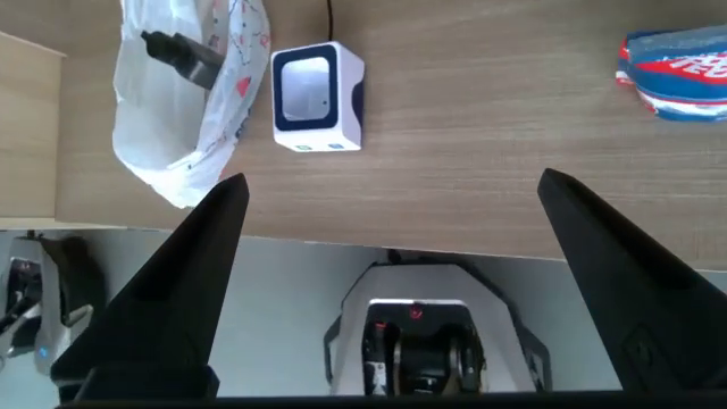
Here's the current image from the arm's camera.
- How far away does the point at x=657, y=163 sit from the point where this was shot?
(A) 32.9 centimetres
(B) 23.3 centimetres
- A
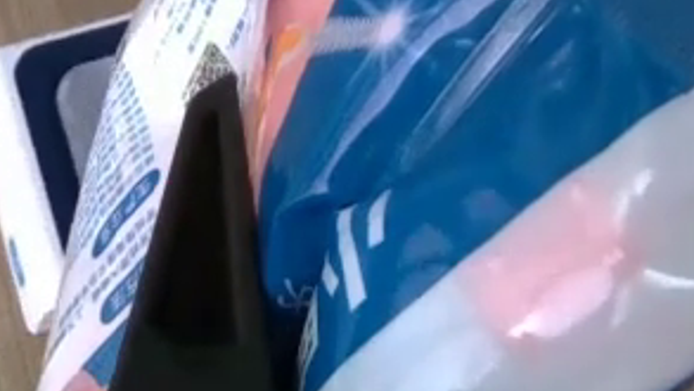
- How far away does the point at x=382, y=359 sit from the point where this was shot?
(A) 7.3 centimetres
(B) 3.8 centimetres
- A
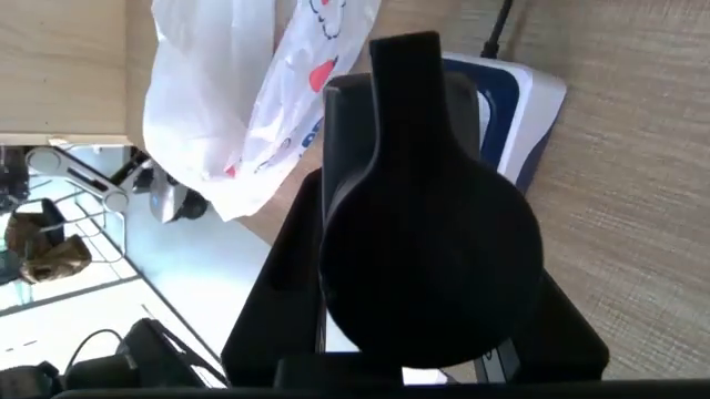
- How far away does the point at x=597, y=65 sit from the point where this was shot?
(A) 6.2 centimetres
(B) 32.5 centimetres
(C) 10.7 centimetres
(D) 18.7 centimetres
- D
